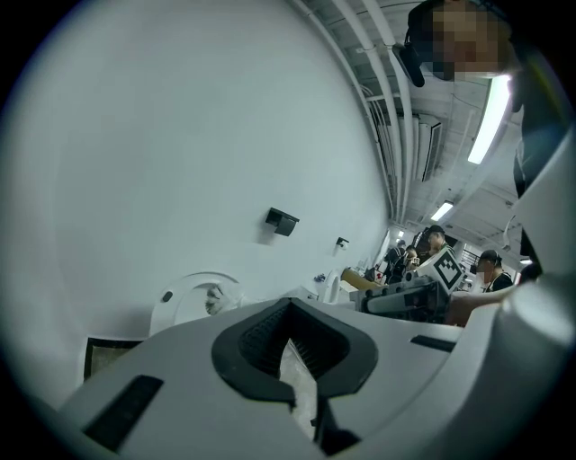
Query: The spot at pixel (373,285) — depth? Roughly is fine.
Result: 192 centimetres
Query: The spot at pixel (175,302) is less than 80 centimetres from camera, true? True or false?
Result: true
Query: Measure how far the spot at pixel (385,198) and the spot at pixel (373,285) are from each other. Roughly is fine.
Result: 222 centimetres
